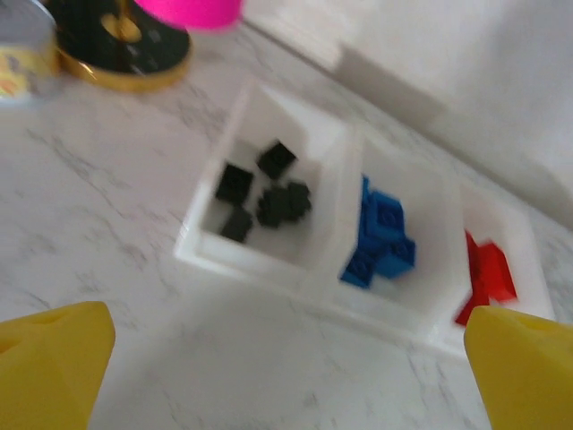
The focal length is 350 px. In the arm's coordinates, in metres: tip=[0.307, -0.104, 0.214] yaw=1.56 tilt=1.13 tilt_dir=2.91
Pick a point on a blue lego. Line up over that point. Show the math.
Blue lego: at (397, 259)
Going straight down, the gripper lands at: (170, 390)
Offset right in the picture ≈ 0.187 m
Offset up in the picture ≈ 0.122 m
Picture right, in the arm's axes = (cos(yaw), sin(yaw)) = (cos(1.56), sin(1.56)) = (0.011, 1.000)
Picture up, in the arm's axes = (-sin(yaw), cos(yaw)) = (-1.000, 0.011)
Move = offset right × picture right + offset up × picture up = 0.187 × (0.011, 1.000) + 0.122 × (-1.000, 0.011) = (-0.120, 0.188) m
Target = tip + move = (0.307, -0.104) + (-0.120, 0.188) = (0.187, 0.084) m
Distance to move = √((-0.120)² + 0.188²) = 0.223 m
Lined up before moving (within 0.02 m)? 0.223 ≥ 0.02, so no
